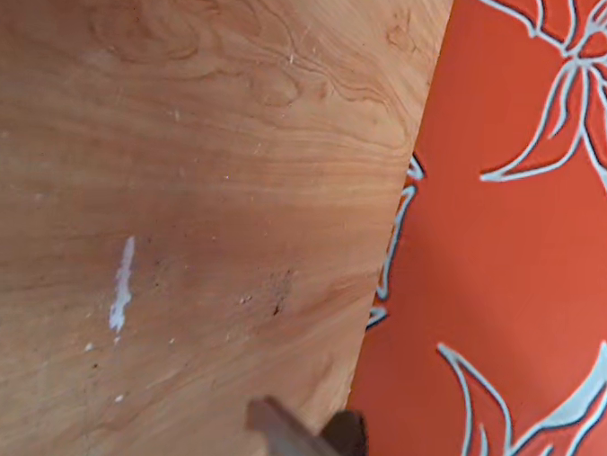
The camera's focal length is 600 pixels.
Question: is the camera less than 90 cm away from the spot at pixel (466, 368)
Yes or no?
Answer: Yes

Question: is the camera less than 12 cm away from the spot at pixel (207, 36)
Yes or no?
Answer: No

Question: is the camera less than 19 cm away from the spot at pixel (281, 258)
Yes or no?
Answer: No

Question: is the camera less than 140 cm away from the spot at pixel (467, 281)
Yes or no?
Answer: Yes

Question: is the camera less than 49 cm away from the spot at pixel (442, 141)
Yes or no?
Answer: No

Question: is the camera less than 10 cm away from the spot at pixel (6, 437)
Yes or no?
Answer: No

